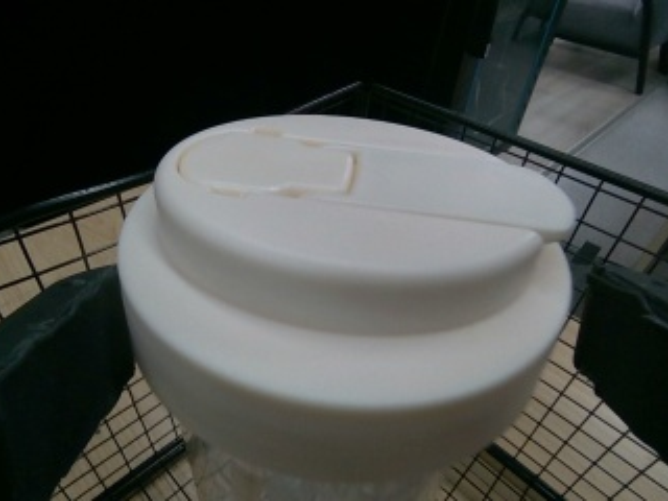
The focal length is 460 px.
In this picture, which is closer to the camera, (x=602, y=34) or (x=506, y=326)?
(x=506, y=326)

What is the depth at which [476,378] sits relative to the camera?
6.3cm

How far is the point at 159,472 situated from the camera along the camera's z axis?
0.711 feet

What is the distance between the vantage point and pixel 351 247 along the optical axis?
0.07m

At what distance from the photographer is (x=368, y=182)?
0.280 feet

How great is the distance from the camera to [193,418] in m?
0.06

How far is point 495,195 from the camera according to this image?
0.08m

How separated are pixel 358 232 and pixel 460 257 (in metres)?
0.02

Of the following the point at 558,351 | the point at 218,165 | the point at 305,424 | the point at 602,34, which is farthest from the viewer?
the point at 602,34

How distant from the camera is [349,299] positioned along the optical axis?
0.205ft

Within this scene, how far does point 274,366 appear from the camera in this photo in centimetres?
6.1

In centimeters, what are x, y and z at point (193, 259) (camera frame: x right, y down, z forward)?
(-2.1, 0.1, 6.8)

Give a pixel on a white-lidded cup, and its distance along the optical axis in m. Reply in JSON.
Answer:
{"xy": [343, 303], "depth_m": 0.063}

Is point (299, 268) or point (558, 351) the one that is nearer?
point (299, 268)

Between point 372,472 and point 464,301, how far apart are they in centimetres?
2.8

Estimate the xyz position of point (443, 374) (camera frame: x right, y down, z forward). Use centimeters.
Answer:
(1.5, 1.7, 6.2)

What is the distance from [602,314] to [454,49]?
3.919 feet
